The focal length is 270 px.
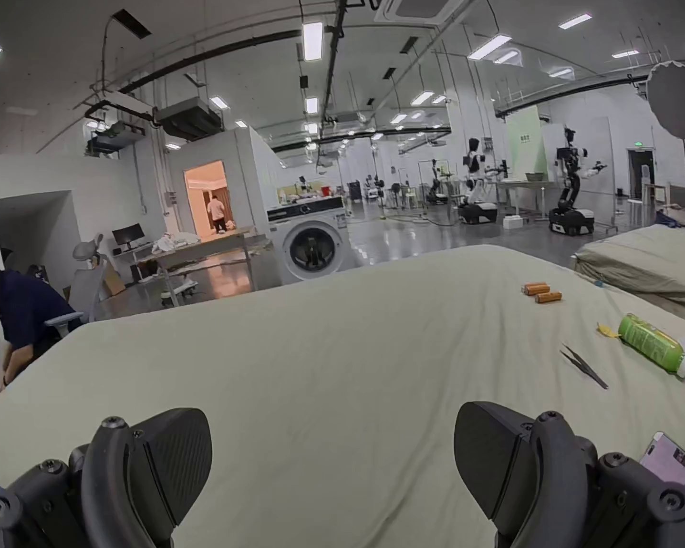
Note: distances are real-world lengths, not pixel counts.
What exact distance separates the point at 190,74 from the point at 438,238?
24.899 ft

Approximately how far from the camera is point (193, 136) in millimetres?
5551

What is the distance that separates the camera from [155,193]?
17.708 ft

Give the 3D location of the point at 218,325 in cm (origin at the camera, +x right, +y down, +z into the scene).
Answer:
(-36.3, 15.0, 73.4)

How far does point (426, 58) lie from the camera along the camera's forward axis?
231.86 inches

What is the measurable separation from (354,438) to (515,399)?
23.2 centimetres

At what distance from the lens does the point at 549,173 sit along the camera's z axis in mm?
3744

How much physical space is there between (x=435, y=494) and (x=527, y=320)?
412 millimetres

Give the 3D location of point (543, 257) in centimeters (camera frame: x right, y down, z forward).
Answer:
(212.2, -19.1, 236.9)

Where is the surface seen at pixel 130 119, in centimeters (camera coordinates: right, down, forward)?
(-500.7, -374.1, 445.3)

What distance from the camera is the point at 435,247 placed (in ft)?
11.479

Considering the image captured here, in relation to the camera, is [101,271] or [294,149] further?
[294,149]

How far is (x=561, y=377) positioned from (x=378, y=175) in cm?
788.6

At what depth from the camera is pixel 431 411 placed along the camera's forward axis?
330 millimetres

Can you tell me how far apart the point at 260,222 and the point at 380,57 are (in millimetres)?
6415

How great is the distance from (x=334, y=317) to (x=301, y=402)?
0.952 ft

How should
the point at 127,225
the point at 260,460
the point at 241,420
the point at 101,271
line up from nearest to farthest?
the point at 260,460 → the point at 241,420 → the point at 101,271 → the point at 127,225

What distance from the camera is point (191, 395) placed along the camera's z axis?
16.97 inches

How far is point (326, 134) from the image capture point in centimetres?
754.0

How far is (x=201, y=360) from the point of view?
556mm

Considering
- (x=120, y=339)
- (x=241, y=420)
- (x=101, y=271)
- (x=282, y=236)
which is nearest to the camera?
(x=241, y=420)

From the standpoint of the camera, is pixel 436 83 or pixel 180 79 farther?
pixel 436 83

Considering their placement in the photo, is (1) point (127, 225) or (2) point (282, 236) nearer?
(2) point (282, 236)
